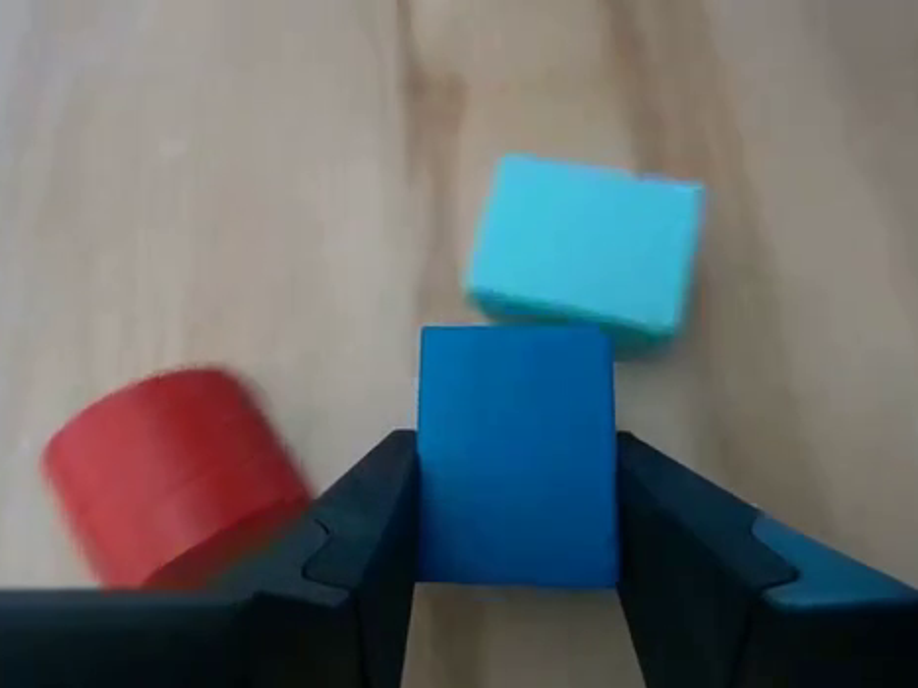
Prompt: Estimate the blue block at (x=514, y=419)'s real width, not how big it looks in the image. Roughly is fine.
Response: About 3 centimetres, judging by the image.

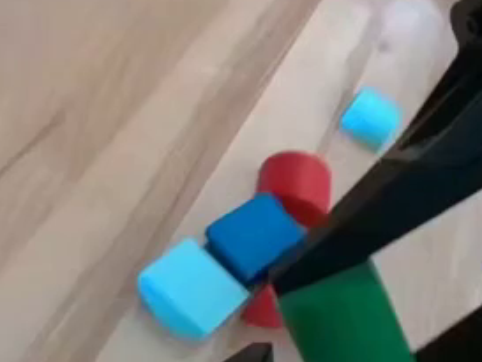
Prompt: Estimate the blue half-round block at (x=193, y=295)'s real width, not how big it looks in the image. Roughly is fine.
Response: About 4 centimetres, judging by the image.

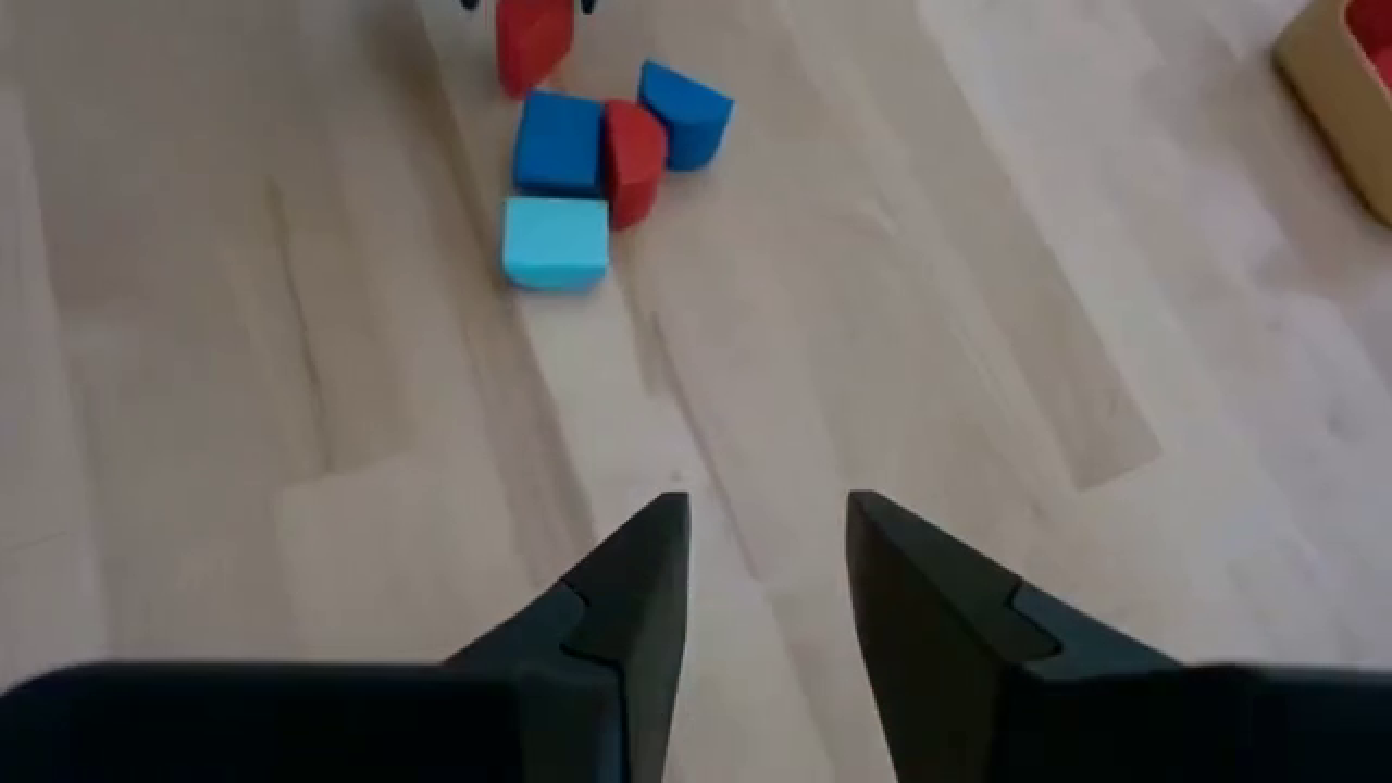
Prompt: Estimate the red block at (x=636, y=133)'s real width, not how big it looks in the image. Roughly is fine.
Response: About 2 centimetres, judging by the image.

